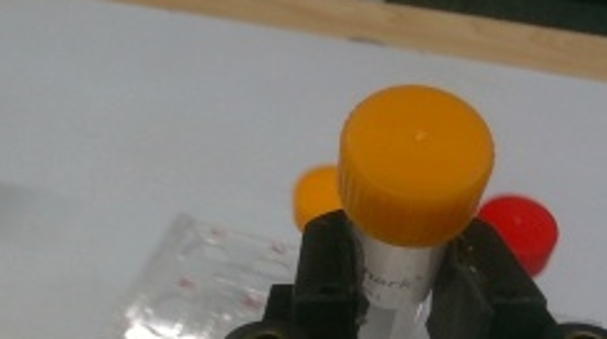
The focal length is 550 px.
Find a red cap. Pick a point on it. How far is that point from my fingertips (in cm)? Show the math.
Where the fingertips would meet: pixel (384, 260), depth ≈ 11.2 cm
Red cap: pixel (515, 215), depth ≈ 13.4 cm
Ahead = object depth - fingertip depth = 13.4 - 11.2 = 2.2 cm
Right of the fingertips ≈ 3.4 cm
Down from the fingertips ≈ -1.0 cm
Total distance = √(ahead² + right² + down²) = √(2.2² + 3.4² + (-1.0)²) = 4.2 cm
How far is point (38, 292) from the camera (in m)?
0.263
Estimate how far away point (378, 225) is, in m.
0.062
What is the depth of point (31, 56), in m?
0.385
